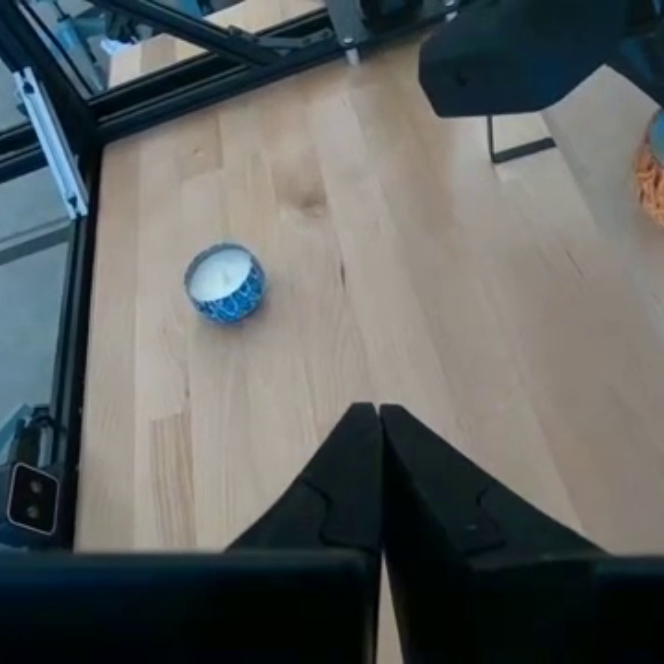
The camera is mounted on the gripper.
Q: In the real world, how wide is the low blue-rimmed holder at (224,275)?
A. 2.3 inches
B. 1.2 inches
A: A.
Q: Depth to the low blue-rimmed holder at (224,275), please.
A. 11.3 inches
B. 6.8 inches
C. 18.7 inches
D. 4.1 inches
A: C.
